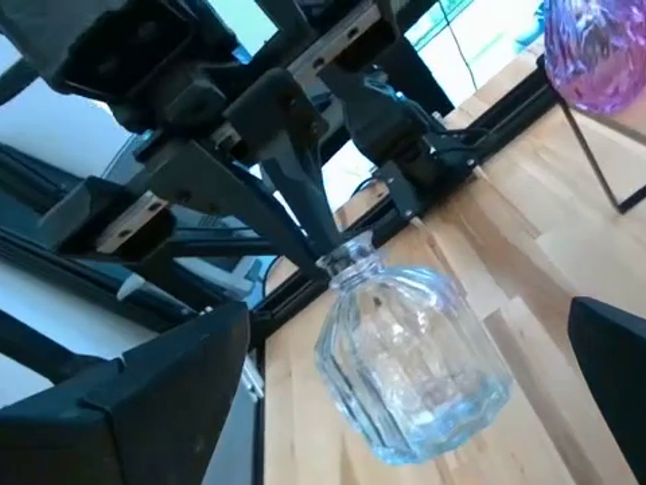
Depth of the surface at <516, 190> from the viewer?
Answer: 502 mm
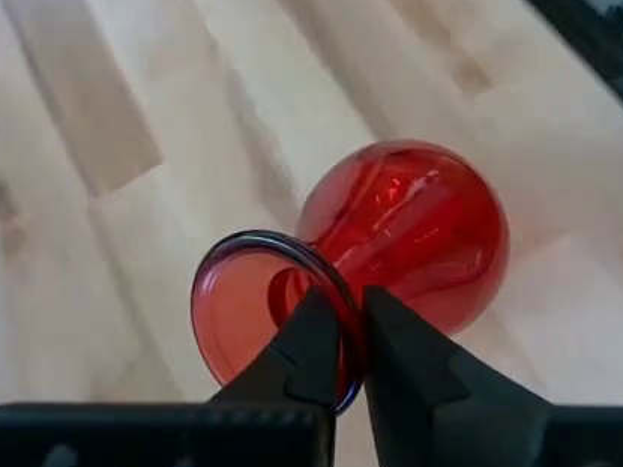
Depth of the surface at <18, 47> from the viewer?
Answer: 269 mm
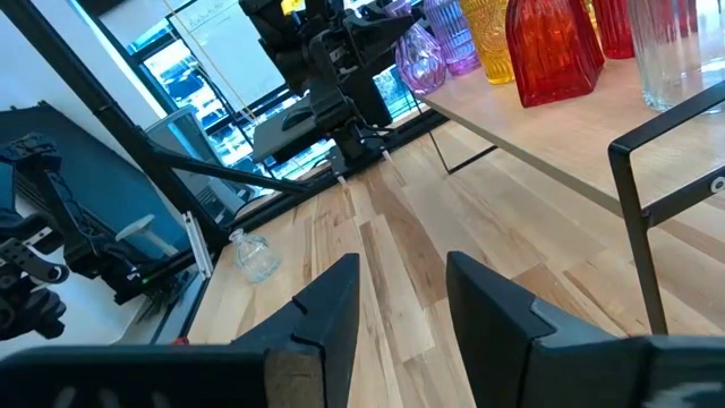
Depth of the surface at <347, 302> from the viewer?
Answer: 77 mm
